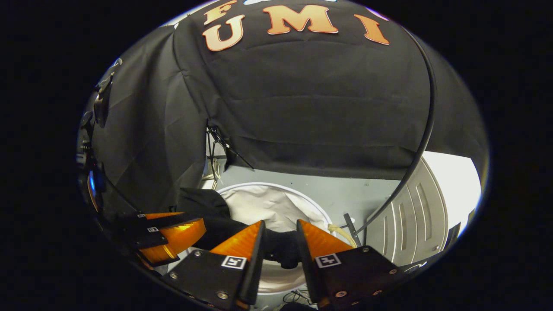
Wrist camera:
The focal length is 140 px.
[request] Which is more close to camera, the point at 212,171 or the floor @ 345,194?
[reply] Between the point at 212,171 and the floor @ 345,194, the one closer to the camera is the floor @ 345,194.
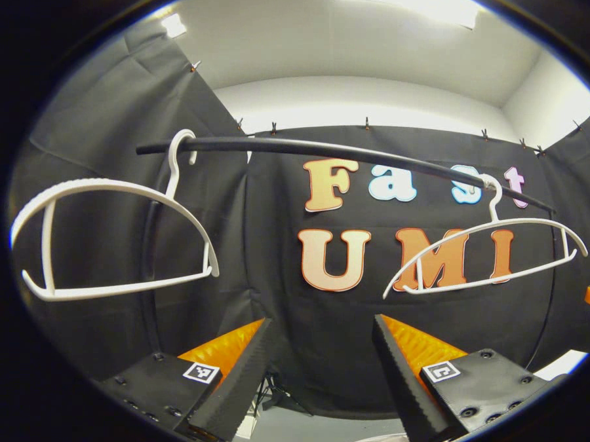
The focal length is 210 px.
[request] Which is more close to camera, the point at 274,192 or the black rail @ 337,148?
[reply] Between the point at 274,192 and the black rail @ 337,148, the one closer to the camera is the black rail @ 337,148.
